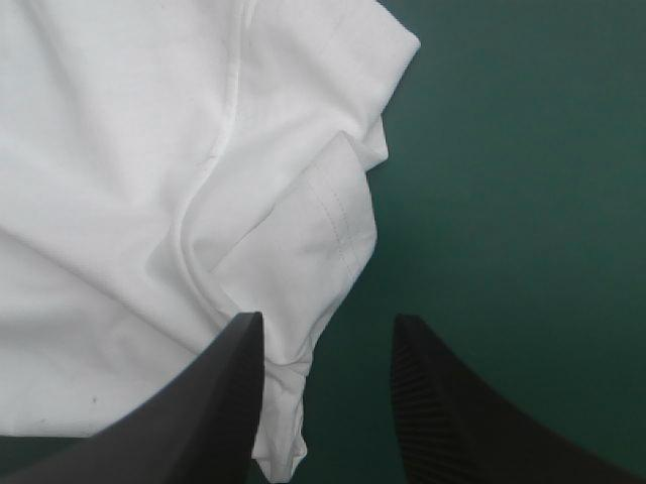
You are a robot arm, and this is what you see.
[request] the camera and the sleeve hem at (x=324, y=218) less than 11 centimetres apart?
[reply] no
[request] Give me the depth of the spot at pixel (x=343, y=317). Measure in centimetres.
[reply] approx. 23.5 centimetres
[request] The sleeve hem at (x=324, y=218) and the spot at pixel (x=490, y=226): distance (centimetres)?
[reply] approx. 7.9 centimetres
